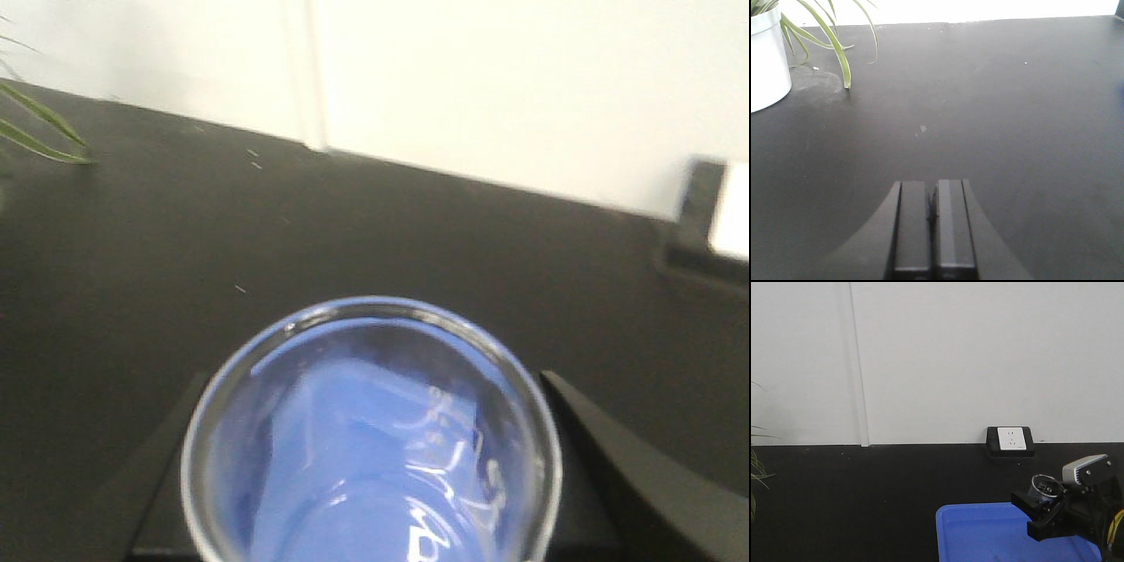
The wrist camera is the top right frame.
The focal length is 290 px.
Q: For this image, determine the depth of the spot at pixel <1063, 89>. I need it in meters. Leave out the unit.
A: 0.446
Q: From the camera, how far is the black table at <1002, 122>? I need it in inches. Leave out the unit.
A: 15.1
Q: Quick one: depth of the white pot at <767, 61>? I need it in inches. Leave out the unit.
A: 16.0
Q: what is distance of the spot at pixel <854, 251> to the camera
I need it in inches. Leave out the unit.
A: 2.9
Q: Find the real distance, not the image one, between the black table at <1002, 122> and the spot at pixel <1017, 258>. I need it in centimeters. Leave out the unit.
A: 19.0
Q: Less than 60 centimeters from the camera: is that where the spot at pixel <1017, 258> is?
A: Yes
